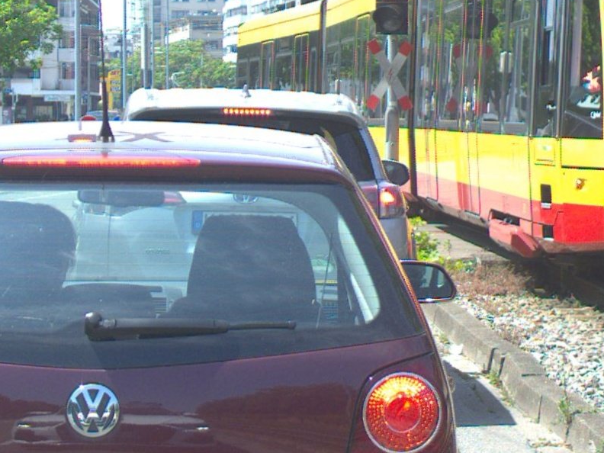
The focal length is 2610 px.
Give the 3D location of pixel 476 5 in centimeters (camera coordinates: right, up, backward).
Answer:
(185, 233, -2769)

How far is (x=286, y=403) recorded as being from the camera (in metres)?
5.22

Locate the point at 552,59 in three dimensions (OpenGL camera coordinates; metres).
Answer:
(2.06, 1.37, -21.56)

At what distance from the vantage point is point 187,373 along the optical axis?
5218 mm

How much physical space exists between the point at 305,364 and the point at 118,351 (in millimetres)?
379

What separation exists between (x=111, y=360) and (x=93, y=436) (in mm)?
160

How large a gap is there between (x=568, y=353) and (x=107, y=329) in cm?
1107

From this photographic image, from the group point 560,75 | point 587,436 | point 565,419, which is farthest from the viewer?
point 560,75

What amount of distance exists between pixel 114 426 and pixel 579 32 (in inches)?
629

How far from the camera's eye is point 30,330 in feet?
18.2

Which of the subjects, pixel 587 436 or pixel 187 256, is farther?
pixel 587 436

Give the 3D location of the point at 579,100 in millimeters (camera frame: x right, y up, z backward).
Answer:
(2199, 999, -20817)

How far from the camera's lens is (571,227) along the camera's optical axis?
20956mm

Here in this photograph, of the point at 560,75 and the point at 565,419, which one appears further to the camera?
the point at 560,75

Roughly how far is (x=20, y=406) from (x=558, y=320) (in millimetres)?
14746

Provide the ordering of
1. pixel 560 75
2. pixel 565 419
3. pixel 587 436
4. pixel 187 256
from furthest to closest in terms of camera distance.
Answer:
pixel 560 75, pixel 565 419, pixel 587 436, pixel 187 256

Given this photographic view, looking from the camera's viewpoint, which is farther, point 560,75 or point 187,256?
point 560,75

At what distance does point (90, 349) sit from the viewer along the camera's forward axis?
5094 mm

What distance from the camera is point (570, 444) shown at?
1239cm

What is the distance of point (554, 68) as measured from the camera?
2158 cm

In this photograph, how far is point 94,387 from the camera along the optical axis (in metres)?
5.18

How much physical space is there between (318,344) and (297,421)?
0.16 meters

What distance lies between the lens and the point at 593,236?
66.9 ft
